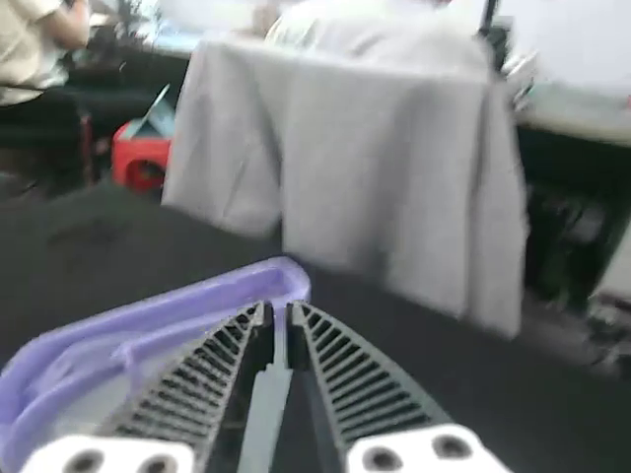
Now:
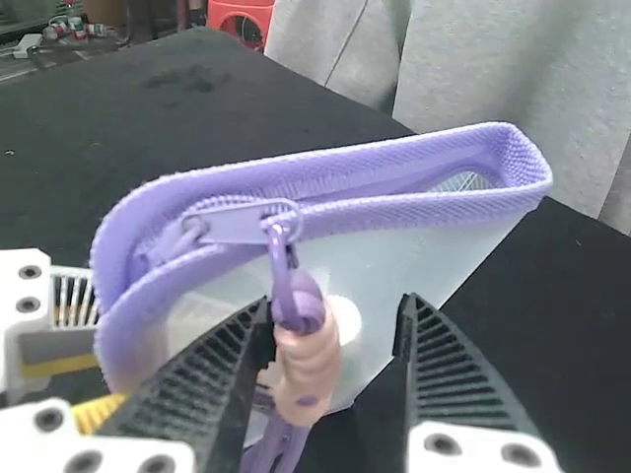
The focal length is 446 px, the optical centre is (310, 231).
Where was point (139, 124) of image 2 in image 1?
[43, 279]
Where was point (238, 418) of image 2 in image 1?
on the gripper
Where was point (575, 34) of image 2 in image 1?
[406, 172]
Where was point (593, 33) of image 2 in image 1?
[418, 170]
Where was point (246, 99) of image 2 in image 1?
[148, 244]
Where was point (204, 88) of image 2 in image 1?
[107, 238]
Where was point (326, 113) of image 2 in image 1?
[221, 249]
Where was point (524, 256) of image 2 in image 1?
[394, 353]
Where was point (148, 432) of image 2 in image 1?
on the gripper
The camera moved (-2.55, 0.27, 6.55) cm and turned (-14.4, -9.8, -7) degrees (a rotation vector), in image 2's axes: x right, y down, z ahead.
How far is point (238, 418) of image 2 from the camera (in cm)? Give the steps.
In image 1: it moves with the camera, so can't triangulate
Estimated depth ~ 9.4 cm
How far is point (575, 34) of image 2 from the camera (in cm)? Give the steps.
In image 1: (406, 172)
Lens distortion: small
With the camera's turn undone = (406, 172) rotated by (14.4, 9.8, 7) degrees = (514, 63)
Disparity in x = 514 - 575 = -61 px
Pixels from centre = 514 - 310 = 204 px
Depth = (focal length * move right - pixels from centre * move ahead) / disparity = (446 * (-2.55) - 204 * 6.55) / (-61) = (-1137.3 - 1336.2) / (-61) = -2473.5 / (-61) = 40.5 cm
